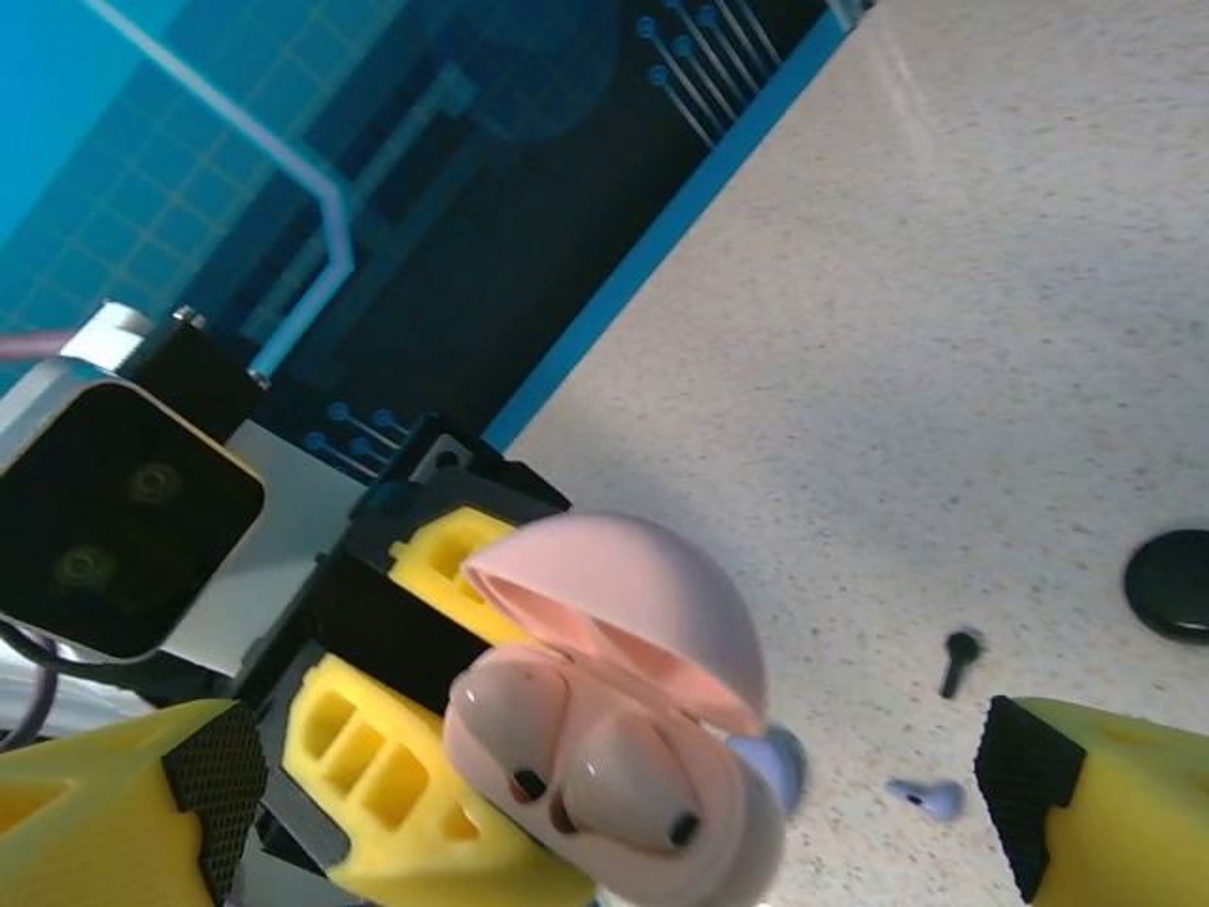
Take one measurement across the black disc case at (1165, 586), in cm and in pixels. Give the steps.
Physical size ≈ 4.3 cm
Edge pixels: (1165, 533), (1165, 635)
Size in pixels = 635 - 533 = 102 px
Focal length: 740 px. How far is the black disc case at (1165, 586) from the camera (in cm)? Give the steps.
Depth = focal length * physical size / size in pixels = 740 * 4.3 / 102 = 31.2 cm
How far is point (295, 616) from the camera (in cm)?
15.4
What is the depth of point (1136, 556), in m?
0.32
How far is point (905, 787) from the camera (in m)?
0.35
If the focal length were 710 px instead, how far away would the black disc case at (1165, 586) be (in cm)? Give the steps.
Depth = focal length * physical size / size in pixels = 710 * 4.3 / 102 = 29.9 cm
